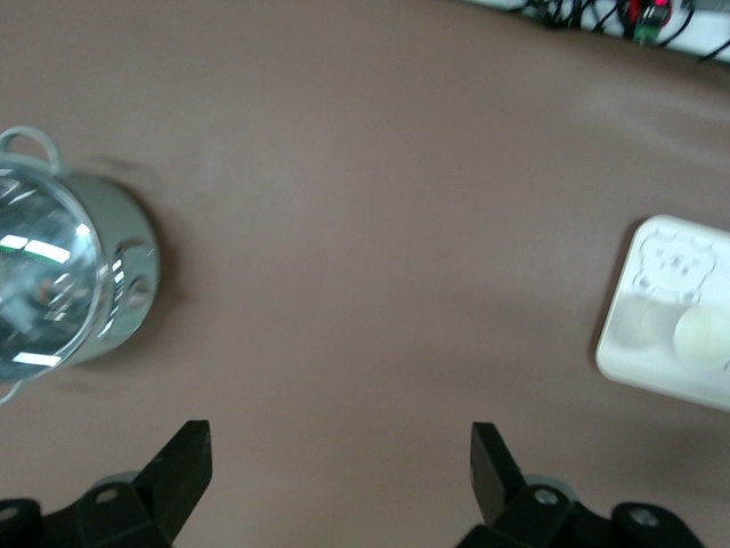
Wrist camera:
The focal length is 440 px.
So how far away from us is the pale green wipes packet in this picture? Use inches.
not found

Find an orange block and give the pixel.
not in view

Do you have the tray in sight? Write 1 for yes and 0 for no.
1

